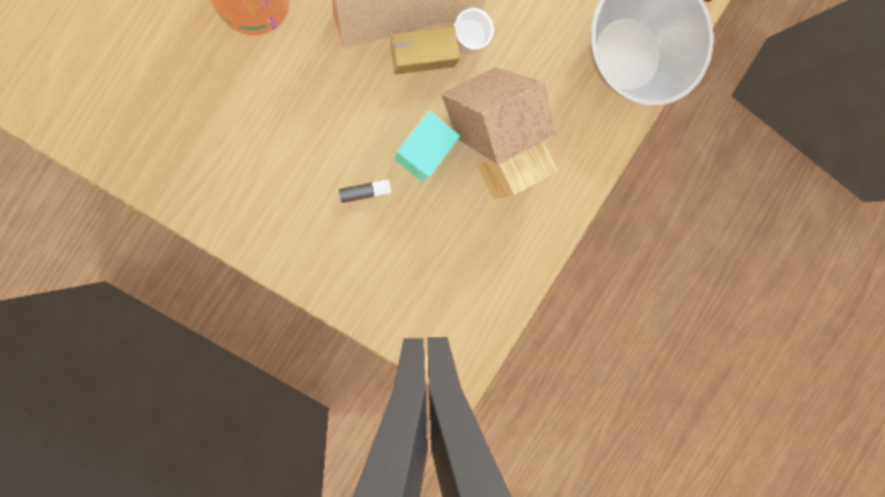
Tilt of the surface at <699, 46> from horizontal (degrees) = 67
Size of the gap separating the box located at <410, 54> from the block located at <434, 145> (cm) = 4.5
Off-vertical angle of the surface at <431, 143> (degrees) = 90
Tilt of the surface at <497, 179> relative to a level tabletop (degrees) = 89
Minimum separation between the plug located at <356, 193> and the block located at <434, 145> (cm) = 1.9
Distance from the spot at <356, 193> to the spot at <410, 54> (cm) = 13.1
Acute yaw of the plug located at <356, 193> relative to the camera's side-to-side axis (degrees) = 12
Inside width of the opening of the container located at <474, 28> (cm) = 3.2
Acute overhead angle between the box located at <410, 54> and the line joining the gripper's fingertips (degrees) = 8
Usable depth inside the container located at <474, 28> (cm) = 1.7
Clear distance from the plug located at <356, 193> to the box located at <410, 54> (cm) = 9.8
